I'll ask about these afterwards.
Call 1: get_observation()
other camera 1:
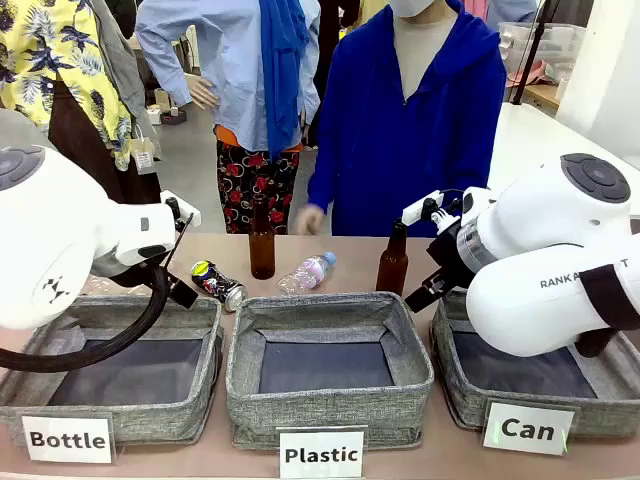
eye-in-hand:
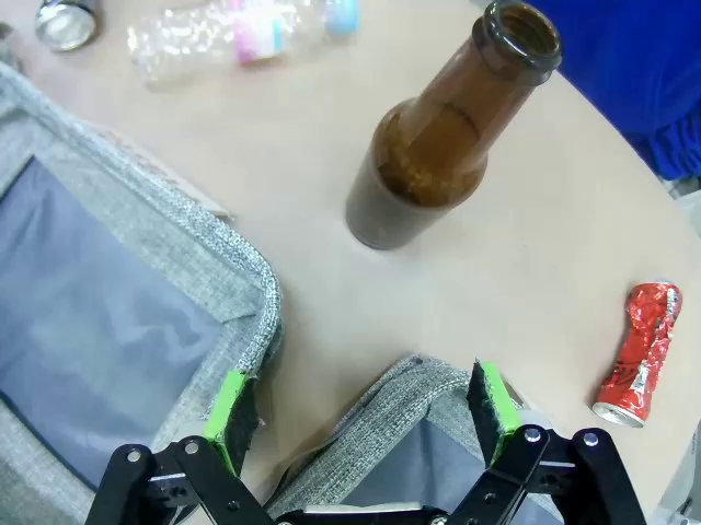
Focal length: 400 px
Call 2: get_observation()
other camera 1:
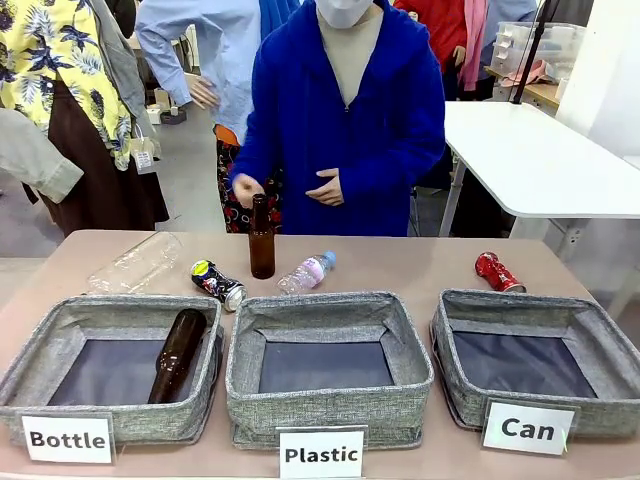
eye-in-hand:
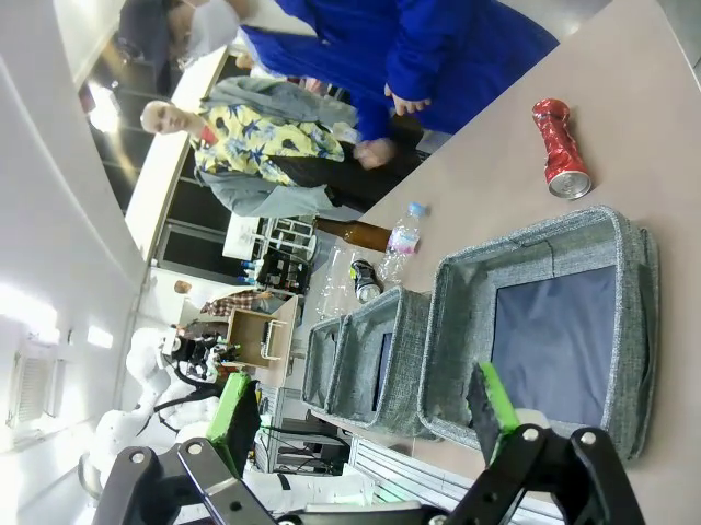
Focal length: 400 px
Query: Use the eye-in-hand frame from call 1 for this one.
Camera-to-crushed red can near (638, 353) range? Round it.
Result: Approximately 10 inches.
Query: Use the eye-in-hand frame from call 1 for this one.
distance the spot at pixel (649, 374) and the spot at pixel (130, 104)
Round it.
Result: Roughly 18 inches in a straight line.
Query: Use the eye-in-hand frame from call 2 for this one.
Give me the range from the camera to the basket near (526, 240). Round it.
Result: The basket near (526, 240) sits about 16 inches away.
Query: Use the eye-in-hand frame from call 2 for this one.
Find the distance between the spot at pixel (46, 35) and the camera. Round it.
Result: 60 inches.
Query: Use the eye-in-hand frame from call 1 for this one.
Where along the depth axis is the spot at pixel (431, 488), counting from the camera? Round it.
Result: 10 inches from the camera.
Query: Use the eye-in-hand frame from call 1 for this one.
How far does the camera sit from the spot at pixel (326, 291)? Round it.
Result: Somewhere near 10 inches.
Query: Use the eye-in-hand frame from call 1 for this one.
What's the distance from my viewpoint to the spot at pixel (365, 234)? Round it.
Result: Approximately 10 inches.
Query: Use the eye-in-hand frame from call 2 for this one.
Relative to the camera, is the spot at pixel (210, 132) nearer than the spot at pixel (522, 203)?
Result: No.
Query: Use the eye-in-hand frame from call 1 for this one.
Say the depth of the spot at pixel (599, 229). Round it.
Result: Around 12 inches.
